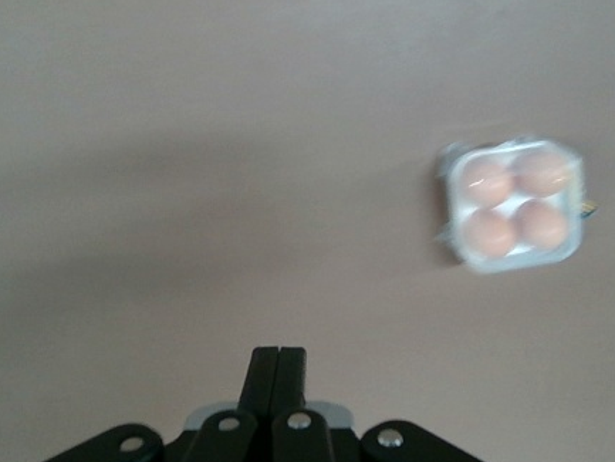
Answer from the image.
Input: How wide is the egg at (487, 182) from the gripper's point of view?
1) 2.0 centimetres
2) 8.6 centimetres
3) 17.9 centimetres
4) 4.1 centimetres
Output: 4)
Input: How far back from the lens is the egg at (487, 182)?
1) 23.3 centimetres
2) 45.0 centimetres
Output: 2)
